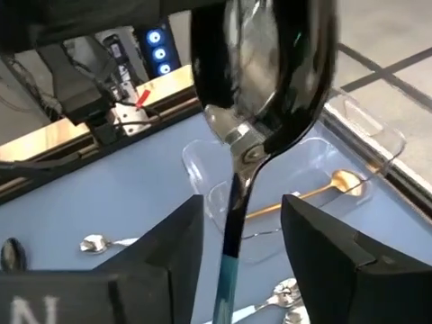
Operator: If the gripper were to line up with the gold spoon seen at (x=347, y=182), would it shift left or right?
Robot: right
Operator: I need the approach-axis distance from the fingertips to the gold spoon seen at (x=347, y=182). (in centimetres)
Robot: 30.0 centimetres
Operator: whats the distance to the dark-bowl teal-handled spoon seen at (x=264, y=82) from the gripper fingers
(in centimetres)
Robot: 4.7 centimetres
